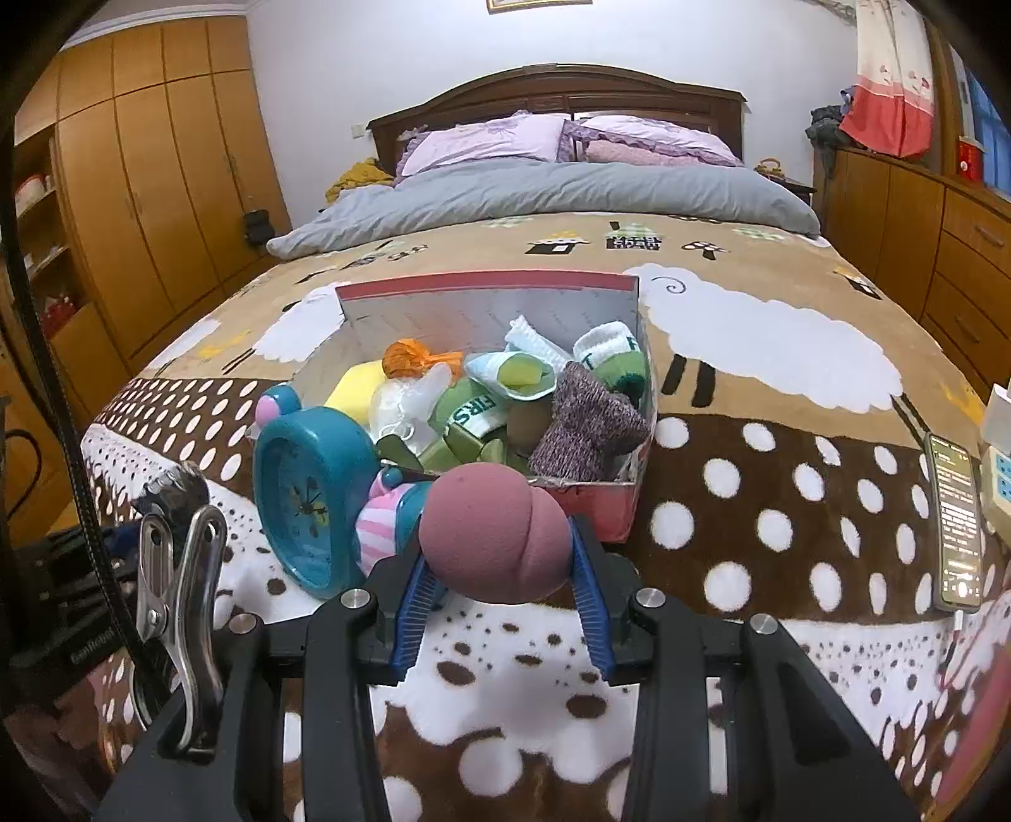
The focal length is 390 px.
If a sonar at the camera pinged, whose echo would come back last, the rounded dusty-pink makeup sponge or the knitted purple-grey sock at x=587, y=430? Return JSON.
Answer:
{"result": "the knitted purple-grey sock"}
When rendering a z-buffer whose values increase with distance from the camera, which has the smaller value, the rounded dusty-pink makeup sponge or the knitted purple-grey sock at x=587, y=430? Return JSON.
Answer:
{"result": "the rounded dusty-pink makeup sponge"}
